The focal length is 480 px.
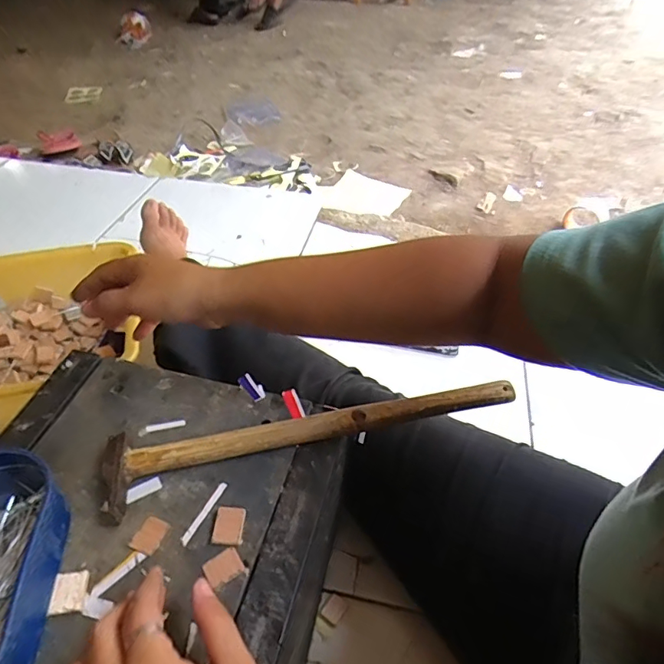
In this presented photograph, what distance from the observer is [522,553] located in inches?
15.33

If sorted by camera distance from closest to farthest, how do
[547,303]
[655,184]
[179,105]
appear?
[547,303] < [655,184] < [179,105]

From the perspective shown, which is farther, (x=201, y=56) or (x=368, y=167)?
(x=201, y=56)

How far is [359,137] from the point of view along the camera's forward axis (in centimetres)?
147.3

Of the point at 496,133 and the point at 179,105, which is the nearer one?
the point at 496,133

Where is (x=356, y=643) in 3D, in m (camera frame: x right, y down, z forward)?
(0.024, 0.304, 0.468)

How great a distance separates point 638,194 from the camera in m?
1.247

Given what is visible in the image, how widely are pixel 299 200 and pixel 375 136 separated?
0.537m

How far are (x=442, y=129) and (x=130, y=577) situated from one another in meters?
1.514

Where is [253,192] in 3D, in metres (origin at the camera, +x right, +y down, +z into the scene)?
(-0.176, -0.314, 1.075)

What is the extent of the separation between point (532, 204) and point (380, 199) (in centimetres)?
39.0

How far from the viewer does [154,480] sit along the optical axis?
366mm

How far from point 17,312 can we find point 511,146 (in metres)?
1.350

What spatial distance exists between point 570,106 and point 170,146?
1.387 meters

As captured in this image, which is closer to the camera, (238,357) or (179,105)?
(238,357)

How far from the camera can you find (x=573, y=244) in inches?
10.99

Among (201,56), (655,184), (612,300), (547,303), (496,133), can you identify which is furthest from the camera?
(201,56)

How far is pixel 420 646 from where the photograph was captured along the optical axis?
46.8 centimetres

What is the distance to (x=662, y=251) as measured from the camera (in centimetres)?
22.8

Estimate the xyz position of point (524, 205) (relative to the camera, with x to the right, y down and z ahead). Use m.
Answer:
(0.497, -0.327, 1.237)

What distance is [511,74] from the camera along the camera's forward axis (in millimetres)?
2057

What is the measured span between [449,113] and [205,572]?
167.7 centimetres

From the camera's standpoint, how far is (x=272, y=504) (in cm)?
35.4
